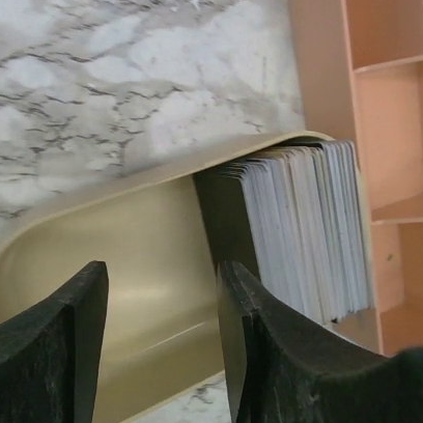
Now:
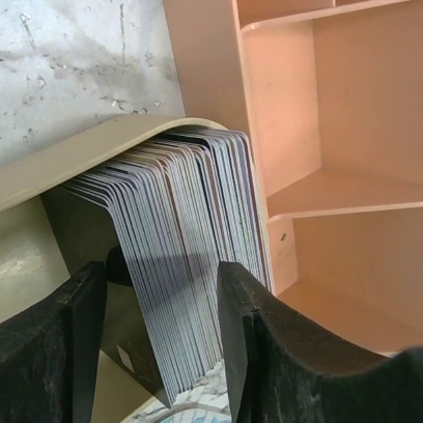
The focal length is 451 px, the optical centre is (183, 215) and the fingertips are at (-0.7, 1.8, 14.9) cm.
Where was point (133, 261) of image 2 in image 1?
[259, 225]
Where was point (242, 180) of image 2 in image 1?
[347, 178]
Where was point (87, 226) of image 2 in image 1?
[225, 198]
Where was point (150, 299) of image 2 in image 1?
[269, 266]
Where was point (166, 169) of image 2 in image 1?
[289, 160]
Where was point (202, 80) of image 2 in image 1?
[321, 113]
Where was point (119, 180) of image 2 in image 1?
[253, 165]
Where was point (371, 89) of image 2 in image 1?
out of view
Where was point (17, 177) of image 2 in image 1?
[180, 164]
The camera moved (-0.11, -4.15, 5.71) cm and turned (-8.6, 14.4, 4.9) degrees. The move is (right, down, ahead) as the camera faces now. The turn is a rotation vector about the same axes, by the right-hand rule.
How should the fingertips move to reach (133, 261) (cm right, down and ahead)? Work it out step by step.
Match in image 1: (259, 225)
Lens distortion: small
Without the rotation = (259, 225) rotated by (8.6, -14.4, -4.9) degrees = (143, 155)
Parallax in y = 155 - 261 = -106 px
Pixels from centre = 155 - 215 = -60 px
Depth = (focal length * move down - pixels from centre * move ahead) / parallax = (451 * (-4.15) - (-60) * 5.71) / (-106) = (-1871.65 - (-342.6)) / (-106) = -1529.05 / (-106) = 14.4 cm
Right of the camera = (x - centre x) * depth / focal length = (133 - 183) * 14.4 / 451 = -1.6 cm
Down from the camera = (y - centre y) * depth / focal length = (261 - 215) * 14.4 / 451 = 1.5 cm
Offset = (right, down, depth) - fingertips = (-1.6, 1.5, 14.4) - (-0.7, 1.8, 14.9) = (-0.9, -0.3, -0.5) cm
Between the fingers? yes
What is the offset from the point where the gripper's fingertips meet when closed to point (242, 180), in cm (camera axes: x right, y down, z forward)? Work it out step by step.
Match in image 1: (347, 178)
Lens distortion: small
Without the rotation = (347, 178) rotated by (8.6, -14.4, -4.9) degrees = (223, 103)
Parallax in y = 103 - 180 = -77 px
Pixels from centre = 103 - 215 = -112 px
Depth = (focal length * move down - pixels from centre * move ahead) / parallax = (451 * (-4.15) - (-112) * 5.71) / (-77) = (-1871.65 - (-639.52)) / (-77) = -1232.13 / (-77) = 16.0 cm
Right of the camera = (x - centre x) * depth / focal length = (242 - 183) * 16.0 / 451 = 2.1 cm
Down from the camera = (y - centre y) * depth / focal length = (180 - 215) * 16.0 / 451 = -1.2 cm
Offset = (right, down, depth) - fingertips = (2.1, -1.2, 16.0) - (-0.7, 1.8, 14.9) = (2.8, -3.0, 1.1) cm
Between the fingers? no
